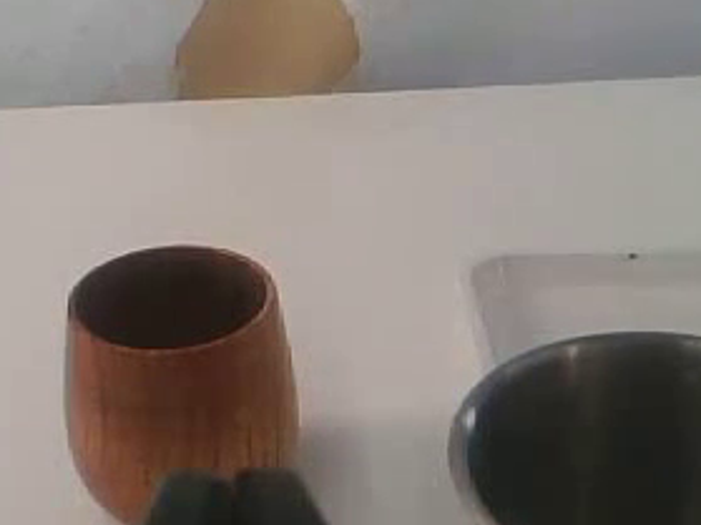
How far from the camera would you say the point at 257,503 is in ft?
0.359

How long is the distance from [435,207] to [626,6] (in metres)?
0.214

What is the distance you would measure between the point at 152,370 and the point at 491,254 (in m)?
0.242

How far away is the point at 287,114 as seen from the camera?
0.689m

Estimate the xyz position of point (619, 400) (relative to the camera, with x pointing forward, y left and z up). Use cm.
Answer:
(32.5, -6.7, -3.5)

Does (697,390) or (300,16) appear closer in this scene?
(697,390)

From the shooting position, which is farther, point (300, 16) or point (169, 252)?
point (300, 16)

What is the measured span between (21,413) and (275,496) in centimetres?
36.8

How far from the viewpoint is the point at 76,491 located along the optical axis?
0.424m

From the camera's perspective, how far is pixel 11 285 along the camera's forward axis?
535 mm

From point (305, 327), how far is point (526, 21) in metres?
0.300

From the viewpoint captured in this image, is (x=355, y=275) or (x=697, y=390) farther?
(x=355, y=275)

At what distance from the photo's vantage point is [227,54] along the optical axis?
71.5 cm

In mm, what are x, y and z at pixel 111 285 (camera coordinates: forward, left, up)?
(392, 76, -7)

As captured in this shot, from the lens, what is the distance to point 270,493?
11.3 centimetres

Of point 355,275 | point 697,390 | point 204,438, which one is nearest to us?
point 697,390

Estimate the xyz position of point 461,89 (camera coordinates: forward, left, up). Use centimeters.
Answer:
(72.8, -6.4, 10.1)

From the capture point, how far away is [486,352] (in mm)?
493

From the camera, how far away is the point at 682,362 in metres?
0.319

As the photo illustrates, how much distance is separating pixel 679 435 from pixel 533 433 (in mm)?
39

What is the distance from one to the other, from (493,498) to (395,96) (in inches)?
17.26

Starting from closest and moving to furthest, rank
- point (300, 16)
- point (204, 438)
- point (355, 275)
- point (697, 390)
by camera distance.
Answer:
point (697, 390) → point (204, 438) → point (355, 275) → point (300, 16)

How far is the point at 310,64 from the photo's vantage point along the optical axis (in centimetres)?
72.3
